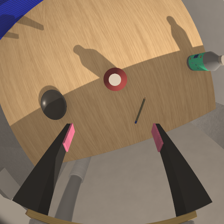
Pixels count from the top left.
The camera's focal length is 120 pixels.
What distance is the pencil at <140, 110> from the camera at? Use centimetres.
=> 44.4 centimetres.
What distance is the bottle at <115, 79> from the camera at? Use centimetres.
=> 27.7 centimetres.
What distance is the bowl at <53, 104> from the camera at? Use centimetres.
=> 45.9 centimetres.
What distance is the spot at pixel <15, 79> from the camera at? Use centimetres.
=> 43.6 centimetres.
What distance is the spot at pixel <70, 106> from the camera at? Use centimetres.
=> 46.2 centimetres.
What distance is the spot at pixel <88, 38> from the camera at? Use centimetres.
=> 37.9 centimetres.
